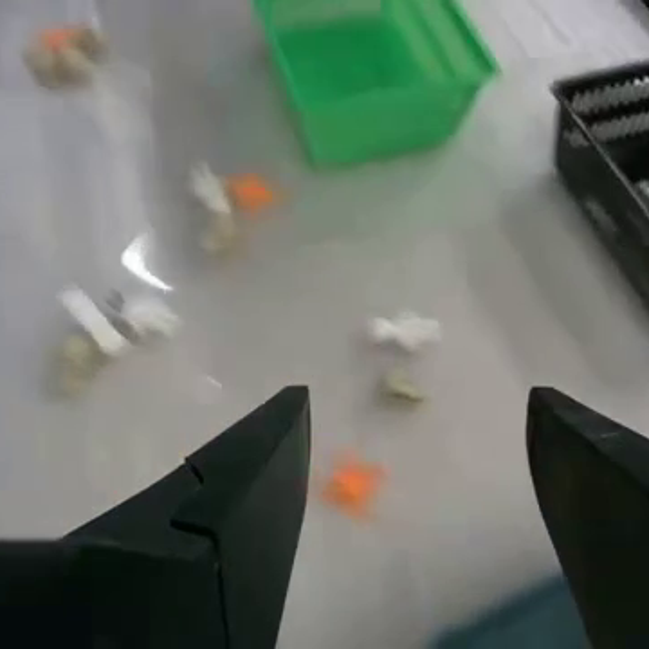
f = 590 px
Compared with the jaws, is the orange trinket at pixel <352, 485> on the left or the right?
Left, that's it.
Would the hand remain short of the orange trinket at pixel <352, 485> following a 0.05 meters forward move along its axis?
Yes
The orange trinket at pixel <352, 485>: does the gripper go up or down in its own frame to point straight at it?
Move down.
